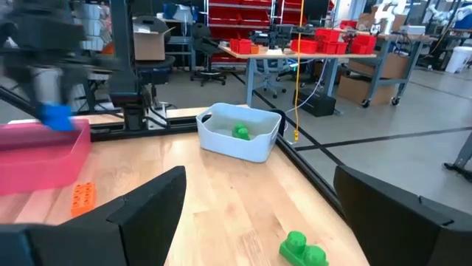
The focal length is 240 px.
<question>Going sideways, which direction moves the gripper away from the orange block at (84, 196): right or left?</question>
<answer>right</answer>
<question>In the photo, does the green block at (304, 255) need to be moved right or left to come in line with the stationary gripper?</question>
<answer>left</answer>
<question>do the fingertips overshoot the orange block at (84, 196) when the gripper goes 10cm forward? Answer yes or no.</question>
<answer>no</answer>
